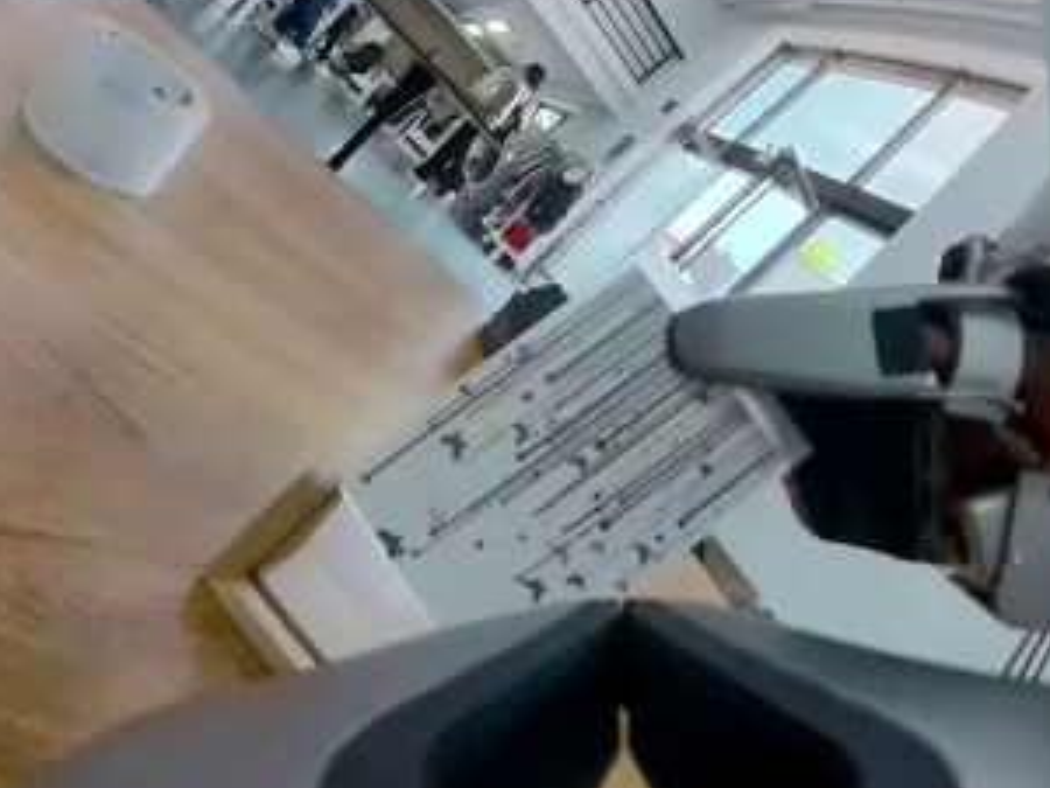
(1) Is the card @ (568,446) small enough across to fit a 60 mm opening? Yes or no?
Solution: No.
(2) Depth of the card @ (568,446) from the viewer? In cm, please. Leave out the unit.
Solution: 16.9
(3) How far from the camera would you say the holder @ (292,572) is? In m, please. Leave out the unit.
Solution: 0.152
